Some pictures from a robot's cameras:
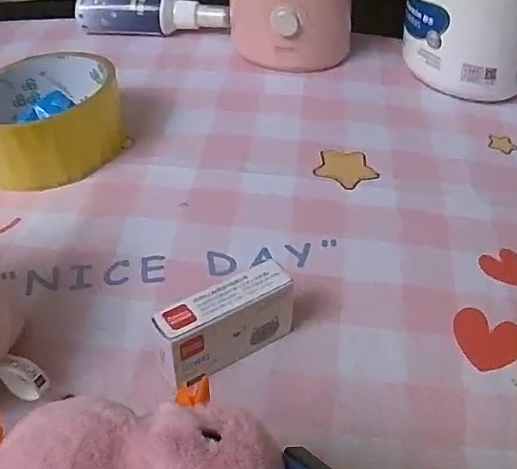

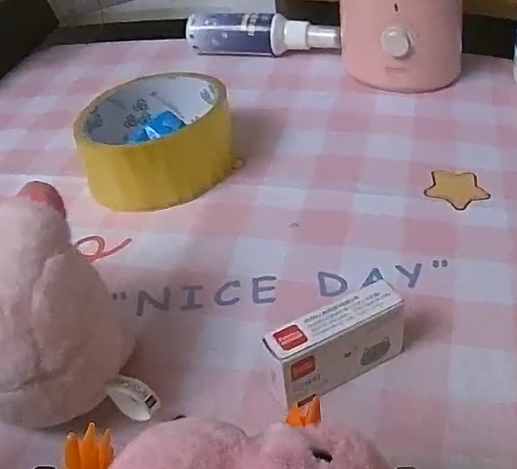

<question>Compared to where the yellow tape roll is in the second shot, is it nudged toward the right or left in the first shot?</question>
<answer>Left.</answer>
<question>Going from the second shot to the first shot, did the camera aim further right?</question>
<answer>Yes.</answer>
